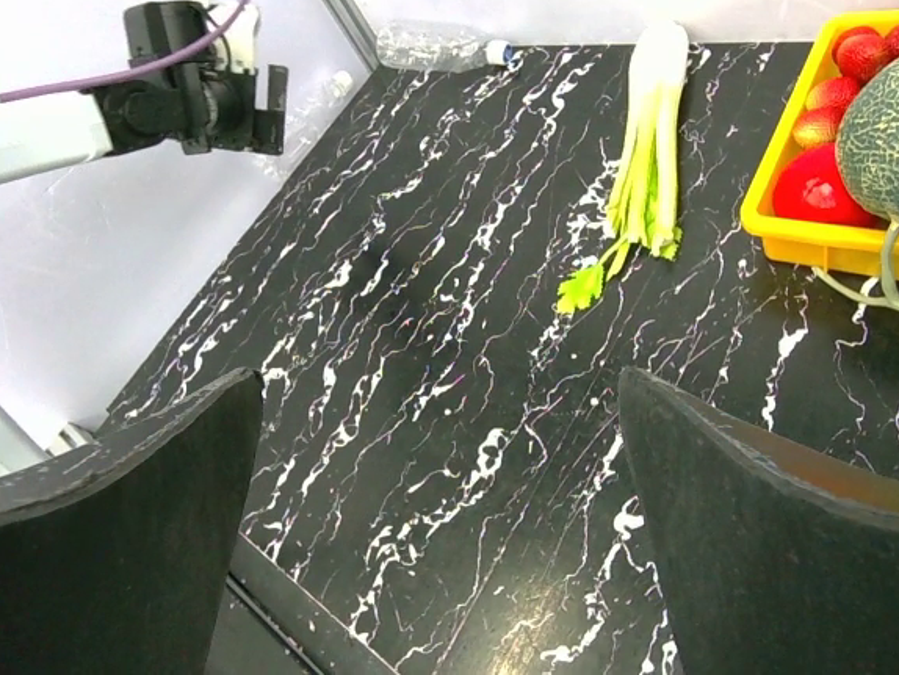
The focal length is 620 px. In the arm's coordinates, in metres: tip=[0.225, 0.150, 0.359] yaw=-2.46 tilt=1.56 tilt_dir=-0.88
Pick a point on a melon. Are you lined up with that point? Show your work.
Melon: at (890, 138)
Going straight down, the gripper lands at: (683, 644)
Error right in the image ≈ 0.196 m
Error up in the image ≈ 0.217 m
Image right, in the arm's axes = (cos(yaw), sin(yaw)) = (cos(-2.46), sin(-2.46)) = (-0.777, -0.630)
Image up, in the arm's axes = (-sin(yaw), cos(yaw)) = (0.630, -0.777)
Move = error right · image right + error up · image up = 0.196 · (-0.777, -0.630) + 0.217 · (0.630, -0.777) = (-0.016, -0.292) m
Target = tip + move = (0.225, 0.150) + (-0.016, -0.292) = (0.209, -0.142) m
Length of the move = √((-0.016)² + (-0.292)²) = 0.292 m
Lined up (within 0.02 m)? 0.292 ≥ 0.02, so no
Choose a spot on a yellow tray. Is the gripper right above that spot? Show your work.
Yellow tray: at (830, 248)
Going straight down, the gripper lands at: (683, 644)
Error right in the image ≈ 0.171 m
Error up in the image ≈ 0.238 m
Image right, in the arm's axes = (cos(yaw), sin(yaw)) = (cos(-2.46), sin(-2.46)) = (-0.777, -0.630)
Image up, in the arm's axes = (-sin(yaw), cos(yaw)) = (0.630, -0.777)
Move = error right · image right + error up · image up = 0.171 · (-0.777, -0.630) + 0.238 · (0.630, -0.777) = (0.017, -0.293) m
Target = tip + move = (0.225, 0.150) + (0.017, -0.293) = (0.242, -0.143) m
Length of the move = √(0.017² + (-0.293)²) = 0.293 m
Lined up (within 0.02 m)? 0.293 ≥ 0.02, so no
